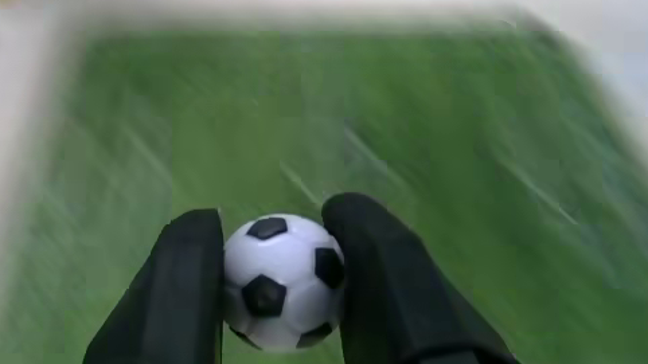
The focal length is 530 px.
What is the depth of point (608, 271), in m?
0.169
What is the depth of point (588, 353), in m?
0.152
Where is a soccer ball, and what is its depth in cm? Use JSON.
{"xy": [282, 280], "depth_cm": 7.9}
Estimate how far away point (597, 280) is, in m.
0.167
